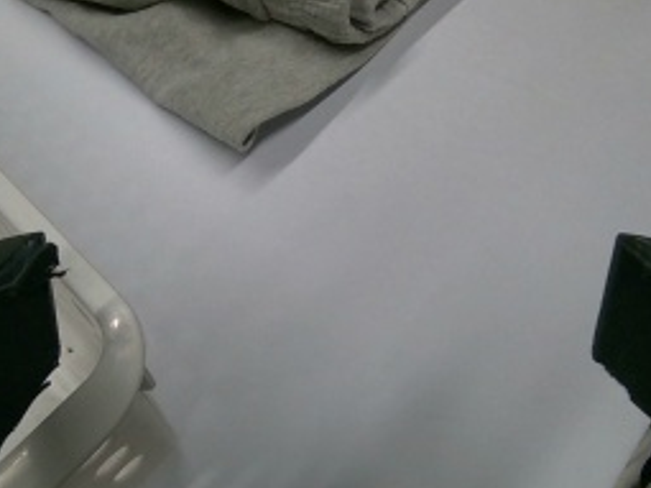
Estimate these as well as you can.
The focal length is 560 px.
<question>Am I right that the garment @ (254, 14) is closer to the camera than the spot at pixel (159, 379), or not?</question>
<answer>No.</answer>
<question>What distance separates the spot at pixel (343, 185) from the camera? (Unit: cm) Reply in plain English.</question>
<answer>The spot at pixel (343, 185) lies at roughly 21.2cm from the camera.</answer>
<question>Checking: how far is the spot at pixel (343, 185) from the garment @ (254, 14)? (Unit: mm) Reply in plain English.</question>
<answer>The 3D distance between the spot at pixel (343, 185) and the garment @ (254, 14) comes to 87mm.</answer>
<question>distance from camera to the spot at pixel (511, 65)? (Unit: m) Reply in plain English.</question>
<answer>The distance from the camera to the spot at pixel (511, 65) is 0.246m.</answer>
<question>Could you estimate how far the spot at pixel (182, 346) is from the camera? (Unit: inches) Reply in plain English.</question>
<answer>The spot at pixel (182, 346) has a depth from the camera of 7.1in.</answer>
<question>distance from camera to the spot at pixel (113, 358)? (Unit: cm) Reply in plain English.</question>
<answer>The distance between the lens and the spot at pixel (113, 358) is 9.1cm.</answer>
